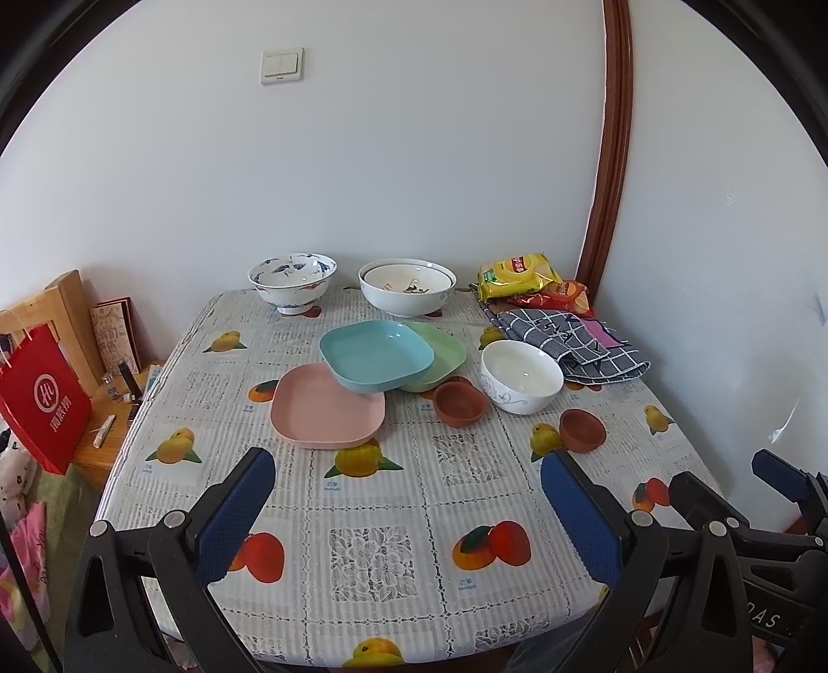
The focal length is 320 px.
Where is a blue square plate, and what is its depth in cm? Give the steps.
Location: (372, 356)
Edges: (328, 366), (428, 344)
Span in pixels = sqrt((428 - 328)^2 + (366 - 344)^2) = 102 px
Physical span ≈ 14.0 cm
Depth = focal length * physical span / span in pixels = 320 * 14.0 / 102 = 43.9 cm
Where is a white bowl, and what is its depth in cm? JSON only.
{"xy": [521, 379], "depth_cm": 45.9}
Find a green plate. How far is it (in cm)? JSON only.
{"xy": [449, 351], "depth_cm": 50.0}
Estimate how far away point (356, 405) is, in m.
0.41
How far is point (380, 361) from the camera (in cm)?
44.0
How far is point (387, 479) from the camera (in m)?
0.33
